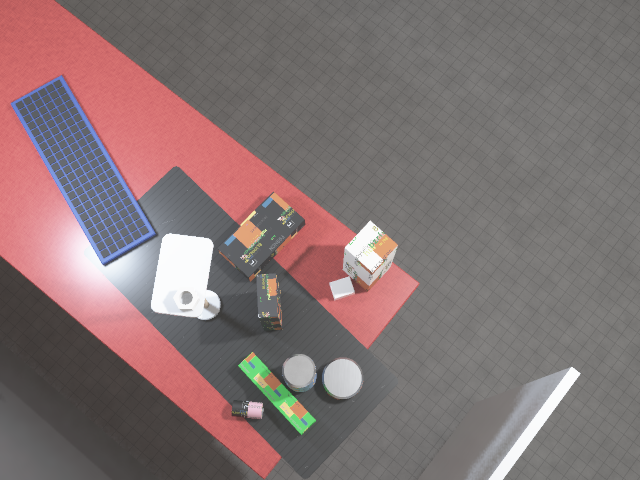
est. distance the can at x=342, y=378 to the battery at x=247, y=409 (m): 0.20
viewer distance to the spot at pixel x=215, y=298 (m): 1.86
the box at x=277, y=393 z distance from camera (m): 1.78
the can at x=342, y=378 distance from lens (m): 1.79
less depth (the spot at pixel x=190, y=310 vs the battery at x=247, y=409): spot at pixel x=190, y=310
